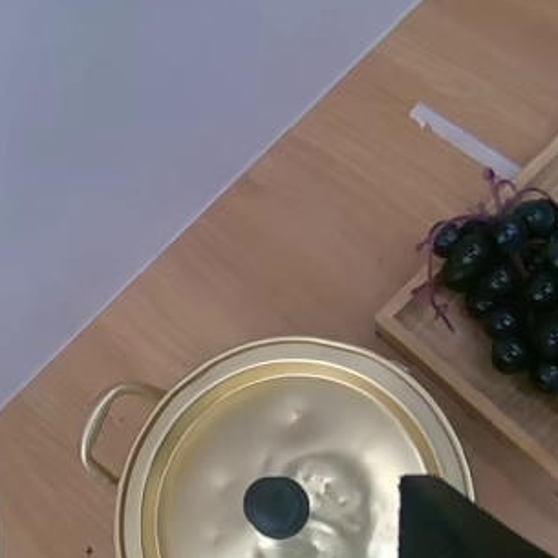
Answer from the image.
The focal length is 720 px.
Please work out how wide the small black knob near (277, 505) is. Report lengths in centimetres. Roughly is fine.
around 3 centimetres

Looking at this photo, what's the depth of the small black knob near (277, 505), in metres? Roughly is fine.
around 0.30 metres

